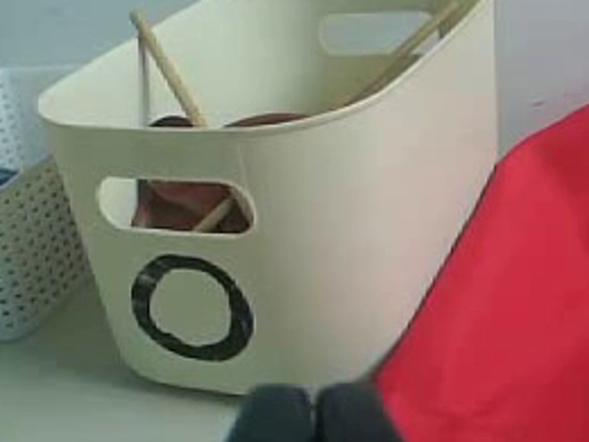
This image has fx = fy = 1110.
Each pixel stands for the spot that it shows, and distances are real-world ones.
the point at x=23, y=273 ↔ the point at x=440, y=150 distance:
23.7 cm
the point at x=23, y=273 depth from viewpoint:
60.6 cm
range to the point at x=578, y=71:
66.5 cm
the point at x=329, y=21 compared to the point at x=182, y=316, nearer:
the point at x=182, y=316
